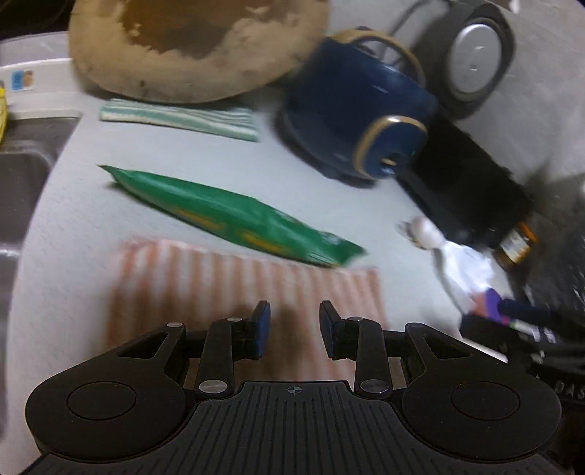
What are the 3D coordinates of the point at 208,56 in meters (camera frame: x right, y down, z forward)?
(-0.121, -0.270, 0.320)

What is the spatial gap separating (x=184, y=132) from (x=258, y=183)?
0.133m

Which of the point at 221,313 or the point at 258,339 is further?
the point at 221,313

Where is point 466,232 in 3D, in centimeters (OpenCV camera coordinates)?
(29.8, -1.6, 40.2)

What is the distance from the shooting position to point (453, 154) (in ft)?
1.352

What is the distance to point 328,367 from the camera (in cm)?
18.6

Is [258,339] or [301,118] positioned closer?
[258,339]

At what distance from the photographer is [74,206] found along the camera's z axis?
18.2cm

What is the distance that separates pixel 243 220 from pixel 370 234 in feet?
0.597

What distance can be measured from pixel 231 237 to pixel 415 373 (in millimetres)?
188

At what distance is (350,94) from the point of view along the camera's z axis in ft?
0.985

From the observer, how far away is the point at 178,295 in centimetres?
17.7

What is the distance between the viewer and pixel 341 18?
0.393m

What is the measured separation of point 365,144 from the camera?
323 millimetres

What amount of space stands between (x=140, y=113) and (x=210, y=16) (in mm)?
177

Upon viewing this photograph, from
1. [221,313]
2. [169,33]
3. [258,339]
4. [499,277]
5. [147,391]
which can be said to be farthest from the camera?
[499,277]

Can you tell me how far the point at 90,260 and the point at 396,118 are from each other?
35.8cm

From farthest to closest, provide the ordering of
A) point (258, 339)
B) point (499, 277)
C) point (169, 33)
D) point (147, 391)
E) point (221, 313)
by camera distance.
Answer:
1. point (499, 277)
2. point (169, 33)
3. point (221, 313)
4. point (258, 339)
5. point (147, 391)

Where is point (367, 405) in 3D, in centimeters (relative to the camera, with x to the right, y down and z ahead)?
(1.7, 3.8, 5.3)

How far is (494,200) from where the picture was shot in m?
0.361

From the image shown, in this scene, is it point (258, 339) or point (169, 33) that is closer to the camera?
point (258, 339)

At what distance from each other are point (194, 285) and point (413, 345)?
0.155 metres

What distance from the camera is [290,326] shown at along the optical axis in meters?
0.199
